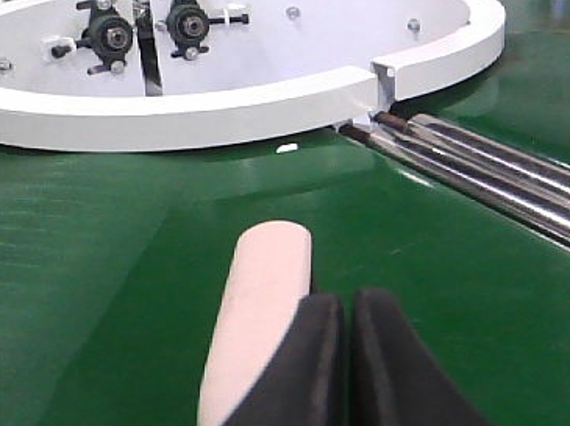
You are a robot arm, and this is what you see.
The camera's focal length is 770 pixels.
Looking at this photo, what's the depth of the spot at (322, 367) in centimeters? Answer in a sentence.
The estimated depth of the spot at (322, 367) from the camera is 9.6 centimeters.

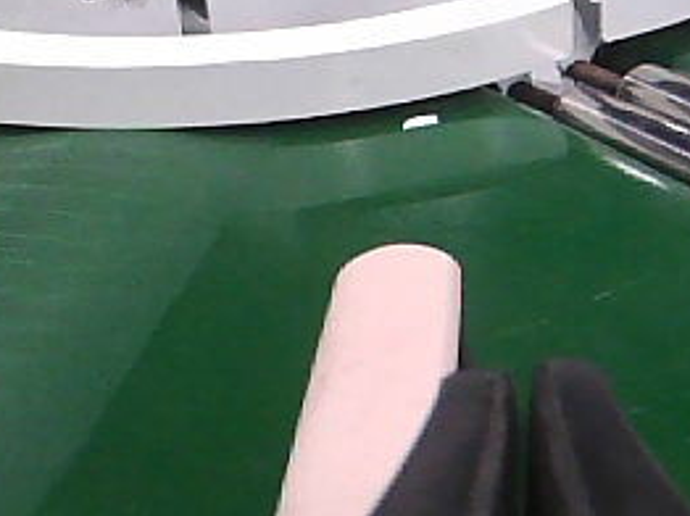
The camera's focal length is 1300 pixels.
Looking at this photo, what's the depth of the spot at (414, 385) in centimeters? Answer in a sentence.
The estimated depth of the spot at (414, 385) from the camera is 33.8 centimeters.

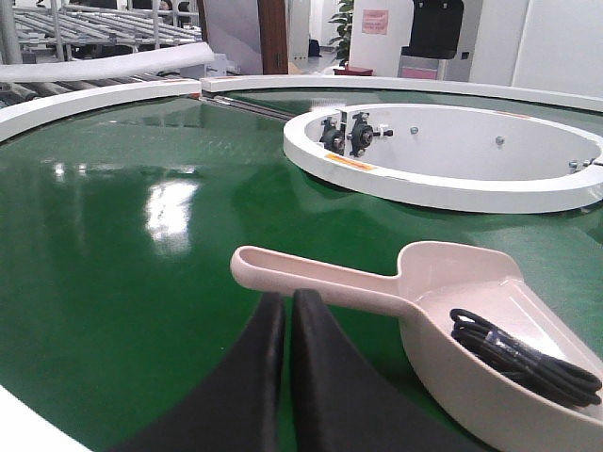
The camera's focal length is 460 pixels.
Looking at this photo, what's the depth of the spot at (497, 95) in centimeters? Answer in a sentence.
The estimated depth of the spot at (497, 95) from the camera is 159.2 centimeters.

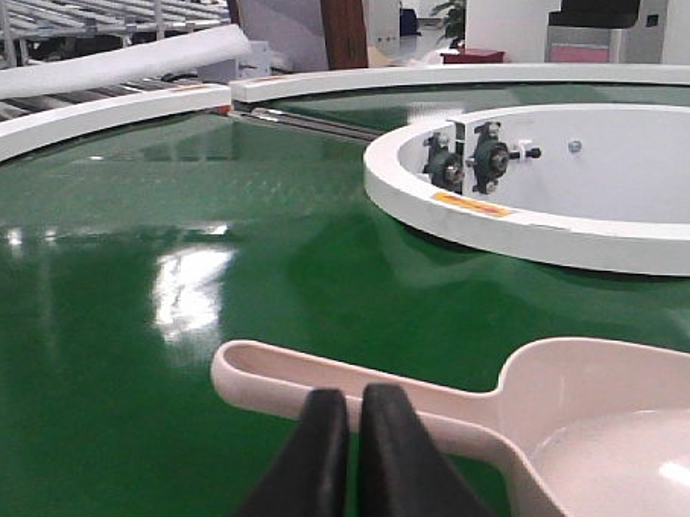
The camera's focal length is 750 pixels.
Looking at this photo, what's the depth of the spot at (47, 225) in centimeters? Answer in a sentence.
The estimated depth of the spot at (47, 225) from the camera is 76.4 centimeters.

